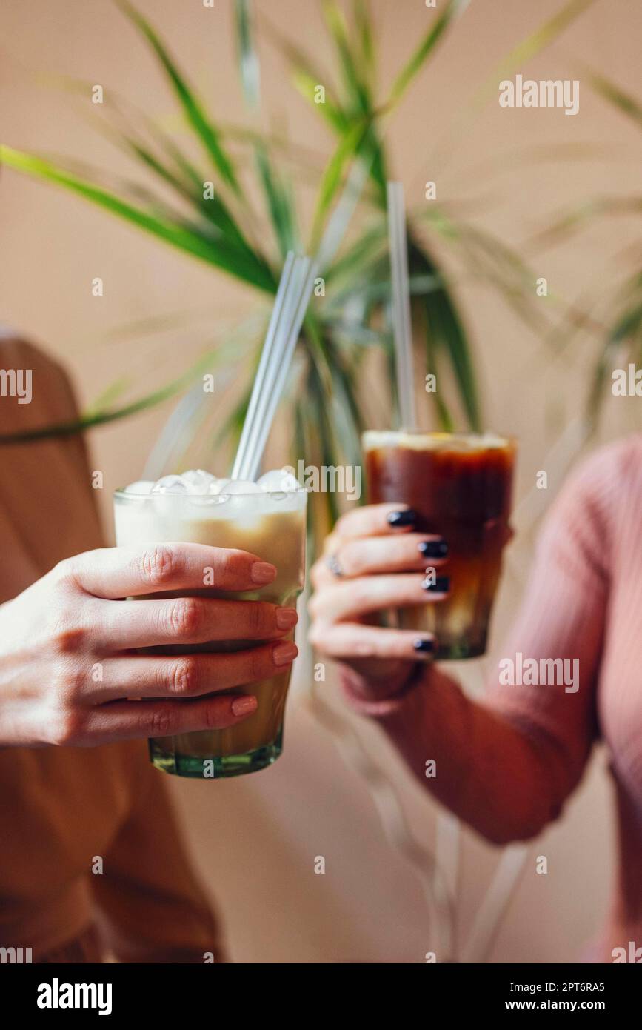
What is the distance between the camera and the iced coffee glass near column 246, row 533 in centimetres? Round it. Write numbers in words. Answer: fifty-four centimetres
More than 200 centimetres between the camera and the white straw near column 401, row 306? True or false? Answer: false
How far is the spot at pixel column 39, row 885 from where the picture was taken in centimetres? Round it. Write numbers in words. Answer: seventy-four centimetres
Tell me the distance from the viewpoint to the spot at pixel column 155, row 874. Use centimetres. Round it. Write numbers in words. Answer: eighty-four centimetres
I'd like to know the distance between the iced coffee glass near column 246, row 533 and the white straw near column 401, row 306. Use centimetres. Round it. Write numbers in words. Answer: twenty centimetres
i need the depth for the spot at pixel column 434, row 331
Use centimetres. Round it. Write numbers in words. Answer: ninety-eight centimetres
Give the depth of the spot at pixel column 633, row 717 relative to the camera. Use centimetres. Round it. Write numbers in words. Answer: seventy-seven centimetres
